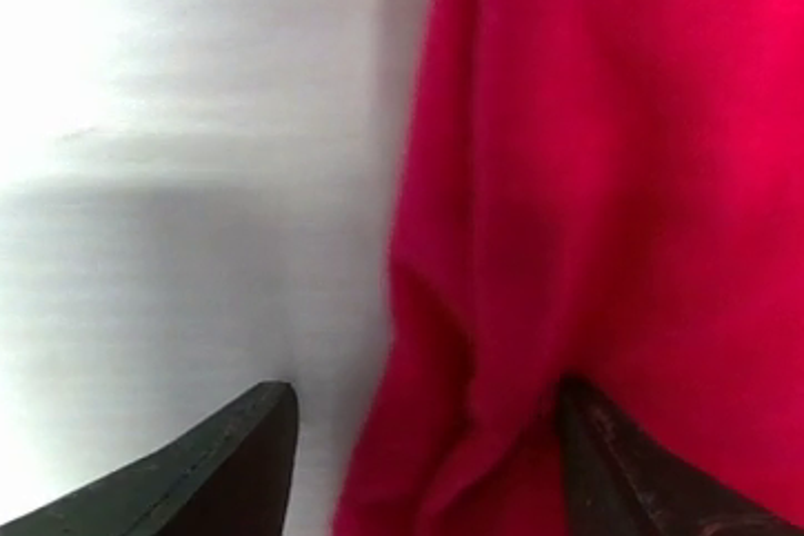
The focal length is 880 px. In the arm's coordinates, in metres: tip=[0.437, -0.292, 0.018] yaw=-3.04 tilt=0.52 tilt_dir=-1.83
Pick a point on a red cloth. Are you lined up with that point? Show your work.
Red cloth: pixel (794, 150)
Going straight down, the gripper lands at: (422, 400)
Error right in the picture ≈ 0.054 m
Error up in the picture ≈ 0.044 m
Picture right, in the arm's axes = (cos(yaw), sin(yaw)) = (cos(-3.04), sin(-3.04)) = (-0.995, -0.101)
Picture up, in the arm's axes = (-sin(yaw), cos(yaw)) = (0.101, -0.995)
Move = error right · picture right + error up · picture up = 0.054 · (-0.995, -0.101) + 0.044 · (0.101, -0.995) = (-0.049, -0.049) m
Goal = tip + move = (0.437, -0.292) + (-0.049, -0.049) = (0.388, -0.341) m
Distance to move = √((-0.049)² + (-0.049)²) = 0.069 m
Lined up (within 0.02 m)? 0.069 ≥ 0.02, so no
